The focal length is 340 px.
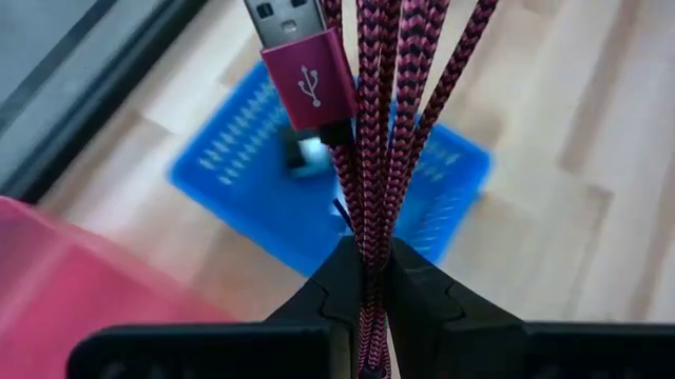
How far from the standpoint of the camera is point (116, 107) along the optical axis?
290 mm

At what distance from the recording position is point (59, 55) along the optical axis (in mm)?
308

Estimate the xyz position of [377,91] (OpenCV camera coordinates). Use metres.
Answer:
(0.008, -0.022, 0.076)

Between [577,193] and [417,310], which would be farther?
[577,193]

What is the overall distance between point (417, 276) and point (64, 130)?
0.323 meters

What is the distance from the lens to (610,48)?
1.011 ft

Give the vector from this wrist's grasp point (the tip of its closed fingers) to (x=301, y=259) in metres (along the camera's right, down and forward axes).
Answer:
(-0.033, 0.021, 0.087)

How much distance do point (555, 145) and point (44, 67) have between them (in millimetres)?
452

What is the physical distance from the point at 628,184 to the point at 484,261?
138mm

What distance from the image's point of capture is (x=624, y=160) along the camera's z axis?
0.278 metres

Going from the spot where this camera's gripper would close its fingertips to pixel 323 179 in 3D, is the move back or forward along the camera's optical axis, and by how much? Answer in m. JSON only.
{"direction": "forward", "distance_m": 0.159}

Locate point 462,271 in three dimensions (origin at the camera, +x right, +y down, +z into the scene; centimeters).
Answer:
(9.0, 6.0, 25.1)

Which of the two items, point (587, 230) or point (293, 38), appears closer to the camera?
point (293, 38)

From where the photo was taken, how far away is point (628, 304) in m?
0.243

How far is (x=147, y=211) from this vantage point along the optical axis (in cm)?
26.4

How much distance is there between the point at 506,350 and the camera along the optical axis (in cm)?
3.7

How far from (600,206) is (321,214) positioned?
220 millimetres

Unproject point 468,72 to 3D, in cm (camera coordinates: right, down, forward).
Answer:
(11.4, -10.5, 30.4)

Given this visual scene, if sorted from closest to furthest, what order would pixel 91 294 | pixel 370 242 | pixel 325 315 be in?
pixel 325 315, pixel 370 242, pixel 91 294

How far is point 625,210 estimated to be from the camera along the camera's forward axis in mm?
265

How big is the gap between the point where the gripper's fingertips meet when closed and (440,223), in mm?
113

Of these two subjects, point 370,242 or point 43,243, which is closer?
point 370,242

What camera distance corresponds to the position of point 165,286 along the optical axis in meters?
0.246

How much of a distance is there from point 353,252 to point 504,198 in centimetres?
21.6

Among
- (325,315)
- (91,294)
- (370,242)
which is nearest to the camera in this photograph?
(325,315)

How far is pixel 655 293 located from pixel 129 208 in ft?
1.309

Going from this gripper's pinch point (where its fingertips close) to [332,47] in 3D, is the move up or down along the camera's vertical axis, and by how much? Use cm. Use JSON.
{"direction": "up", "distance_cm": 4.8}
